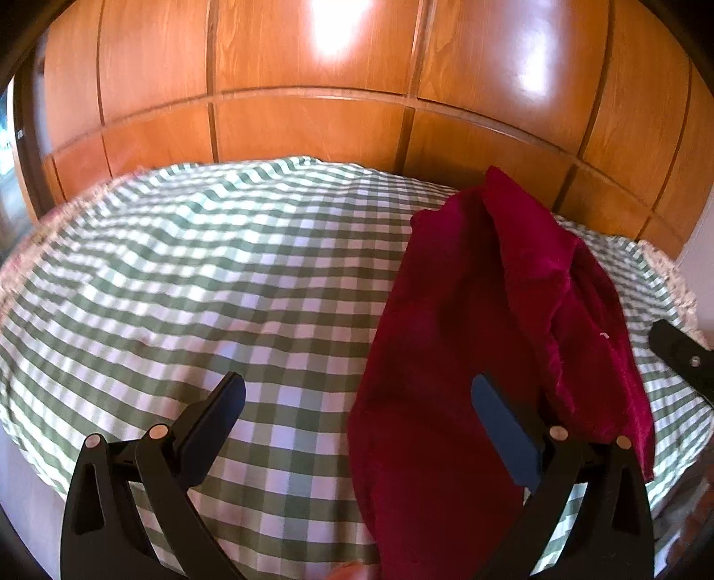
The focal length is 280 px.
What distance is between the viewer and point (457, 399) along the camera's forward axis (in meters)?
0.161

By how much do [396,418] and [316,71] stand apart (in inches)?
21.00

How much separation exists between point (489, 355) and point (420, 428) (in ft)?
0.262

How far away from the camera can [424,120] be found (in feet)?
1.382

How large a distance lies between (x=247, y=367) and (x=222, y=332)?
0.044 metres

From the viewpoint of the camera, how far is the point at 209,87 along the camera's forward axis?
0.369 metres

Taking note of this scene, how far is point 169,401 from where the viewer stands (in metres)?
0.160

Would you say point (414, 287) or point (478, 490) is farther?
point (414, 287)

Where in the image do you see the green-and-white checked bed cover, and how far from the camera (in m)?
(201, 268), 0.260 m

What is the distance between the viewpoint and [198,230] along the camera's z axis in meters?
0.299

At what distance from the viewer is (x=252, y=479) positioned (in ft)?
0.436

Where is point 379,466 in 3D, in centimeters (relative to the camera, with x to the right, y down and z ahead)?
(1.3, 9.1, 13.2)

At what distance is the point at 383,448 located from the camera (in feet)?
0.453

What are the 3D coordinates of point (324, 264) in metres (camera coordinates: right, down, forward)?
(-0.033, -0.037, 0.279)

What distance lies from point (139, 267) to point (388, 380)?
11.93 inches

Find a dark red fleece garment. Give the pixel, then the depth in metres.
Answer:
(469,335), 0.196 metres

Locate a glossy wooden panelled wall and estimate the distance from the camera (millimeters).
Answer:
[313, 112], 424 millimeters

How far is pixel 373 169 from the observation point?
47.6cm

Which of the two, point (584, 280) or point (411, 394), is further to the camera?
point (584, 280)

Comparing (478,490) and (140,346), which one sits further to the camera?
(140,346)
